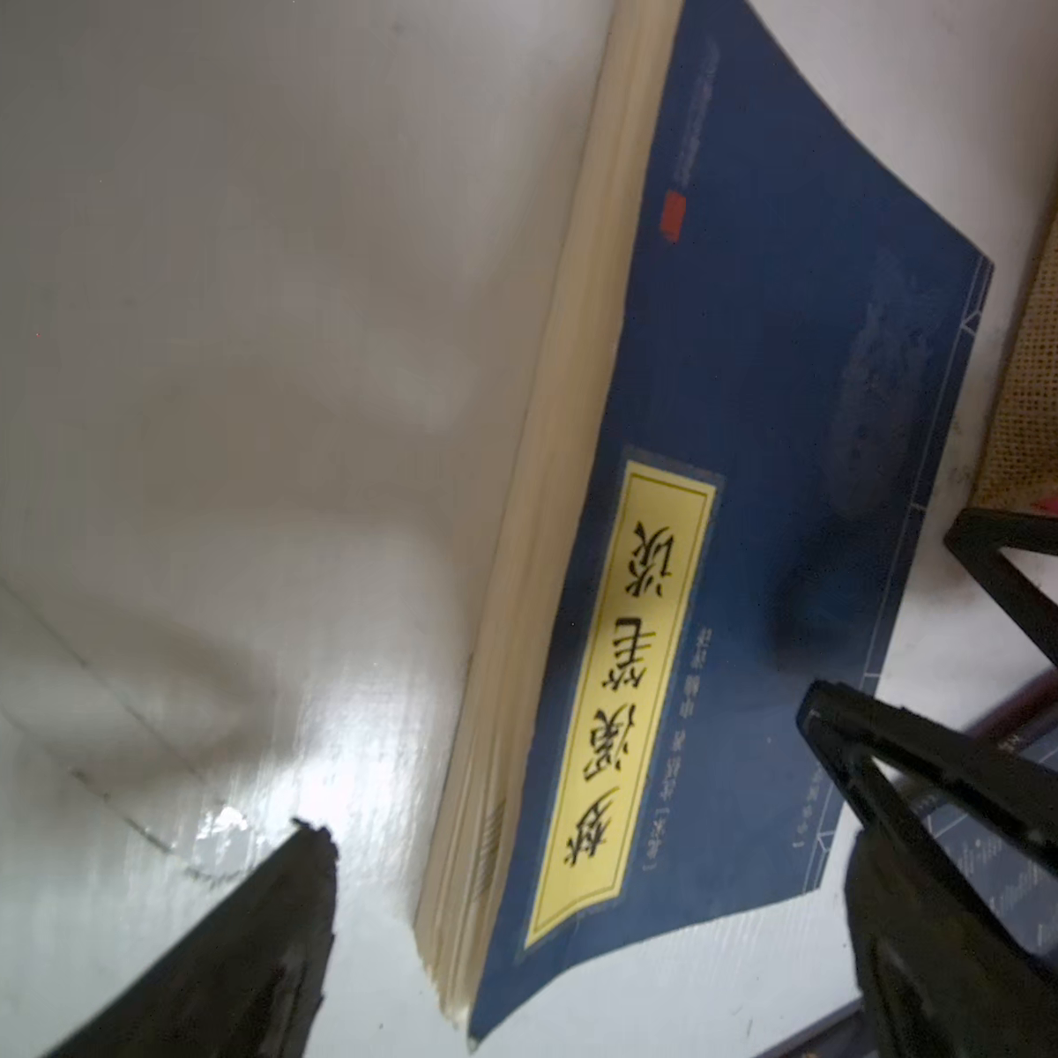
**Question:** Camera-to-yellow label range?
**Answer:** 13.6 cm.

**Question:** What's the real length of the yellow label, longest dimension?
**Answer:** 10.5 cm.

